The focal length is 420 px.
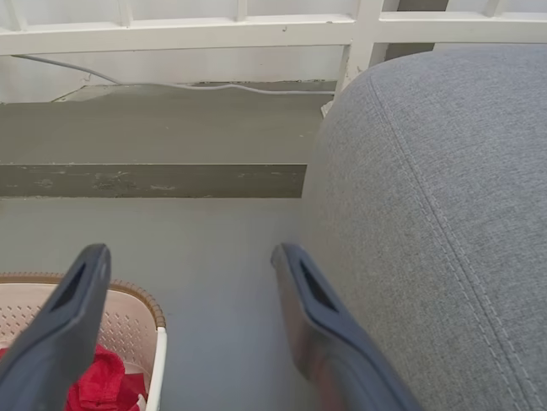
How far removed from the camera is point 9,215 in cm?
66.6

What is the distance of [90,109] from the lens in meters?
0.836

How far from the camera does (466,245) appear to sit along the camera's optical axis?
25.7 centimetres

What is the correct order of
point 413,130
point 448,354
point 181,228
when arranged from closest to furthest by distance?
point 448,354 < point 413,130 < point 181,228

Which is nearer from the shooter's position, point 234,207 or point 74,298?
point 74,298

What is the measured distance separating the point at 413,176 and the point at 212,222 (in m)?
0.436

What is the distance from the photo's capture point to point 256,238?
0.678 m

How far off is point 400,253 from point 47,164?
24.50 inches

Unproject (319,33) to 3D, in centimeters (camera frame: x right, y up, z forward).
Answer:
(7.3, 28.3, 72.4)

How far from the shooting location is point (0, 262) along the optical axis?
1.920 ft

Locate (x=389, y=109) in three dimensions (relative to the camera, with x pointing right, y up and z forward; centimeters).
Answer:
(9.3, 7.9, 37.2)

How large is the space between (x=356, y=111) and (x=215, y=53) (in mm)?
619

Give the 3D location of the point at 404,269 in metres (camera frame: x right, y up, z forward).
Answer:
(0.078, -0.040, 0.277)

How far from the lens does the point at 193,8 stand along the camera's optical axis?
87.7 cm

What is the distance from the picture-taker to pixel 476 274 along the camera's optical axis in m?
0.243

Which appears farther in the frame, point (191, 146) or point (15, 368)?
point (191, 146)

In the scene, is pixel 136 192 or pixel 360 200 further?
pixel 136 192

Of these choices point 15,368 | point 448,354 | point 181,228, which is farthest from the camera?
point 181,228

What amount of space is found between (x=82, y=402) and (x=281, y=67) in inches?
31.71

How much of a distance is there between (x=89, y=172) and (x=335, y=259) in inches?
19.83

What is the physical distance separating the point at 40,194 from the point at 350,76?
0.603 metres

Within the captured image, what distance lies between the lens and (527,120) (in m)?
0.317

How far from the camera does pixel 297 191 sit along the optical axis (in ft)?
2.483
